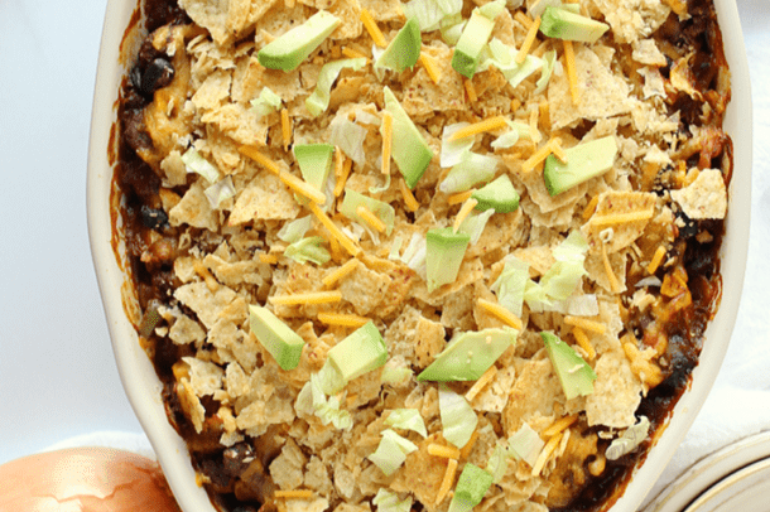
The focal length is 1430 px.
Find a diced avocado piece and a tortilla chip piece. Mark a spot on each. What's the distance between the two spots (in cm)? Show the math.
Diced avocado piece: pixel (407, 141), depth ≈ 49.4 cm
Tortilla chip piece: pixel (612, 391), depth ≈ 50.4 cm
Difference across the image ≈ 11.5 cm
Depth difference = 50.4 - 49.4 = 1.0 cm
Distance = √(difference across the image² + depth difference²) = √(11.5² + 1.0²) = 11.5 cm
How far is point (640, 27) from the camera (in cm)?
51.5
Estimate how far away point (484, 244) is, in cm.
49.9
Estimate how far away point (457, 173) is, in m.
0.498
